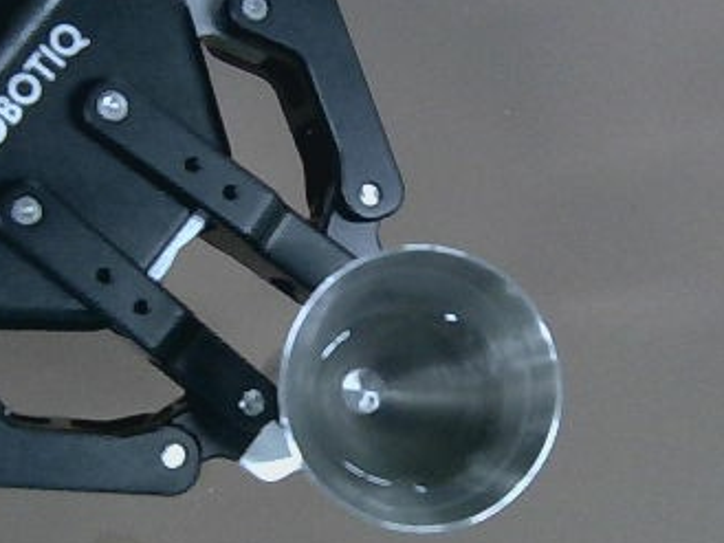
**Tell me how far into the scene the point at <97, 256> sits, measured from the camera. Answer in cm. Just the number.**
20.0

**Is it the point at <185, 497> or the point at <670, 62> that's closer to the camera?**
point at <185, 497>

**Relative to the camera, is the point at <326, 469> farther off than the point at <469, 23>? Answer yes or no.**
No

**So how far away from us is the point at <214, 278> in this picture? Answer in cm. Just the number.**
40.8

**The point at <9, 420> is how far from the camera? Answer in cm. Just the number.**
19.7

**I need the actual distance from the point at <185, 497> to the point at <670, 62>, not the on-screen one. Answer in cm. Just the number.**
27.1

